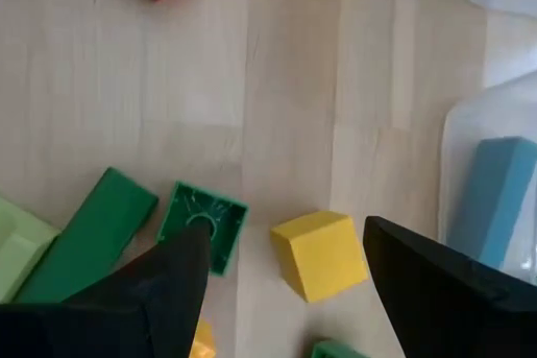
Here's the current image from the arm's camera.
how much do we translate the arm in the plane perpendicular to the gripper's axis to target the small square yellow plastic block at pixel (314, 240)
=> 0.6 inches to the right / 0.7 inches down
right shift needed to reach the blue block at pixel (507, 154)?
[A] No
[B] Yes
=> B
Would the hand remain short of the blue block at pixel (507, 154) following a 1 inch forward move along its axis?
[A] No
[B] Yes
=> B
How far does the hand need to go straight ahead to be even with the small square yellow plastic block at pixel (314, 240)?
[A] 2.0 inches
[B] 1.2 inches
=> B
